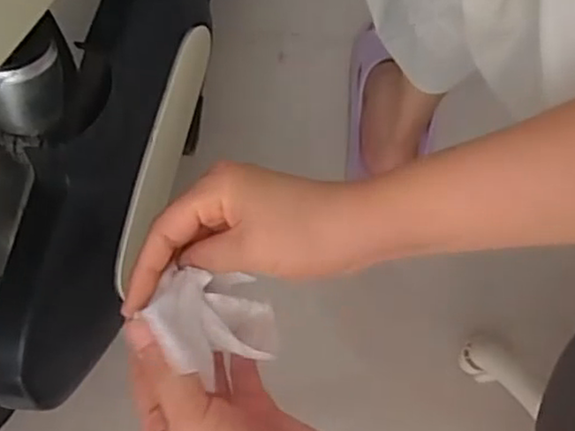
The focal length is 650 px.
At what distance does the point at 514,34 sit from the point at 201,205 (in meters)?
0.252

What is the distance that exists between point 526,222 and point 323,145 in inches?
18.43

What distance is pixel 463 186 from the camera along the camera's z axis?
31.1 centimetres

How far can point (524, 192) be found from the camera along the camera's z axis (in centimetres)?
30.8

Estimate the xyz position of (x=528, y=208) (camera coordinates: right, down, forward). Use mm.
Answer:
(114, -3, 310)

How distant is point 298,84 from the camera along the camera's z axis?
783 mm

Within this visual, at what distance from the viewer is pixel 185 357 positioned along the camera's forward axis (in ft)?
0.994

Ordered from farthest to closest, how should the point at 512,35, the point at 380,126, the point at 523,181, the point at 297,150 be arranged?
the point at 297,150 → the point at 380,126 → the point at 512,35 → the point at 523,181

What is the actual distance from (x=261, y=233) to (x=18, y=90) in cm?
16.2

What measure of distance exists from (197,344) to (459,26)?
0.312 m

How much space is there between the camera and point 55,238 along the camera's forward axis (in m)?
0.377

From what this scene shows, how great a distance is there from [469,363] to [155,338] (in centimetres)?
39.5

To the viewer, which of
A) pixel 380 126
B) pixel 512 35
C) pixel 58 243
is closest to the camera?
pixel 58 243

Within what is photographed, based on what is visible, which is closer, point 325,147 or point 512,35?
point 512,35

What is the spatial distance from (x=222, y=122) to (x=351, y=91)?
6.31 inches

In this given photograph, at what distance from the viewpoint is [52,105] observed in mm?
381

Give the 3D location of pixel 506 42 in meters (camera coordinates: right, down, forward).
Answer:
(0.148, -0.116, 0.443)

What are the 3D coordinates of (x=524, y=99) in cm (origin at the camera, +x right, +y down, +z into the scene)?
(16.9, -8.3, 46.9)

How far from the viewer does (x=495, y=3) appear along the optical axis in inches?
16.66

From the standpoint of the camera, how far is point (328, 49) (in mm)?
802

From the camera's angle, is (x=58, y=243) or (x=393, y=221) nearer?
(x=393, y=221)

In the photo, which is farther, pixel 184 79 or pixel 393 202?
pixel 184 79

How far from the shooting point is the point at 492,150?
1.034 ft
